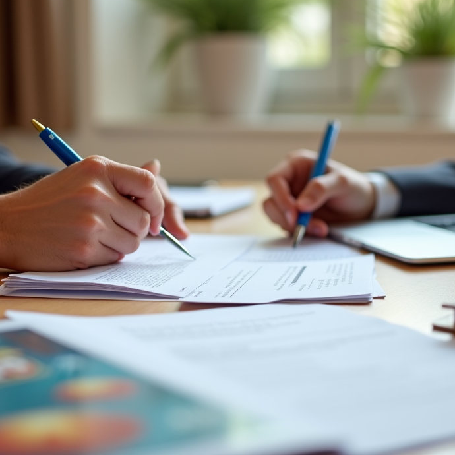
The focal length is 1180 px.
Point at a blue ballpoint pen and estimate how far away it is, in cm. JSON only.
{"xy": [76, 157], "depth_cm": 76.3}
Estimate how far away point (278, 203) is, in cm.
87.1
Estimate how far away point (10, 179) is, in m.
0.95
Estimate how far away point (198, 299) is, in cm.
64.5
